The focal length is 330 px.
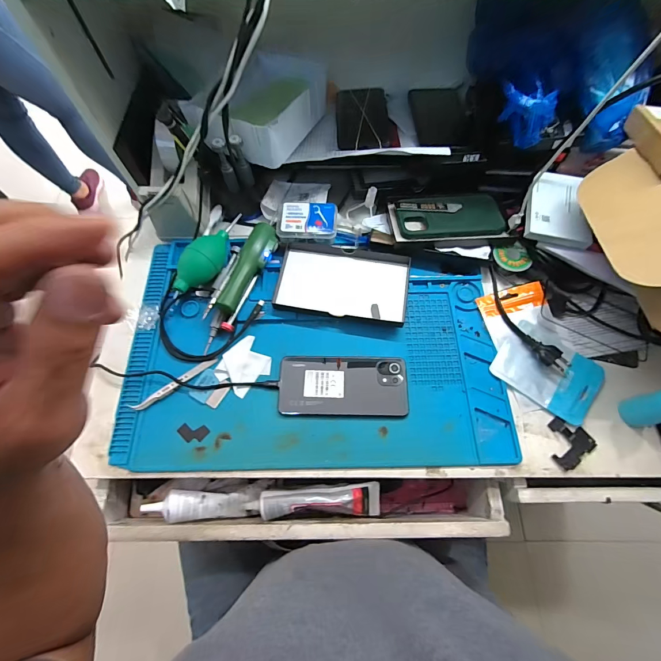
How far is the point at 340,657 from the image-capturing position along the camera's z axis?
0.203 m

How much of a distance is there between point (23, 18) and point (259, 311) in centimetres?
36.2

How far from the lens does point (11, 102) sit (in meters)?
1.089

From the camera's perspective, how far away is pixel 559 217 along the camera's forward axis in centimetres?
44.2

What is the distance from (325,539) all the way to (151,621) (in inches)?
11.20

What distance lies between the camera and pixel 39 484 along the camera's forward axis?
18.9cm

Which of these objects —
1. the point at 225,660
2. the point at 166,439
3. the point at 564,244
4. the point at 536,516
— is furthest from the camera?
the point at 536,516

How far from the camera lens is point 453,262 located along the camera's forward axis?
1.604 ft

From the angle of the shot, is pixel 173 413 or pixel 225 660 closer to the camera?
pixel 225 660

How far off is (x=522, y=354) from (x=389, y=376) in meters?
0.177

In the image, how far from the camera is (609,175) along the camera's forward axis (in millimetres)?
381

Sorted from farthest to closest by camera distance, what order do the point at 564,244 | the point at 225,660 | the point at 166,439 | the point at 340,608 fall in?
the point at 564,244 > the point at 166,439 > the point at 340,608 > the point at 225,660

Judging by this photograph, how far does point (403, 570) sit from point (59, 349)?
1.046 ft

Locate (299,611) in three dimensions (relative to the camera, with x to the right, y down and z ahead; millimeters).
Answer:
(-23, 204, 243)

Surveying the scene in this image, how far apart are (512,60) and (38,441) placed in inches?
23.64

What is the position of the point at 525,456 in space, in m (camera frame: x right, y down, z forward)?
(0.229, 0.147, 0.391)

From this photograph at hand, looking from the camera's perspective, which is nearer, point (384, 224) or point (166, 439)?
point (166, 439)

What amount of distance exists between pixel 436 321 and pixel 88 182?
1639 millimetres

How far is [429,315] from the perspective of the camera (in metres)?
0.463

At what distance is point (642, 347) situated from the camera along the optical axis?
437 millimetres

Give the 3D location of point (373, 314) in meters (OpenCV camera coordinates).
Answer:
(0.057, -0.022, 0.447)

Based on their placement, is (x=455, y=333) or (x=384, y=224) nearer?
(x=455, y=333)

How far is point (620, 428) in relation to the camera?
0.402 meters
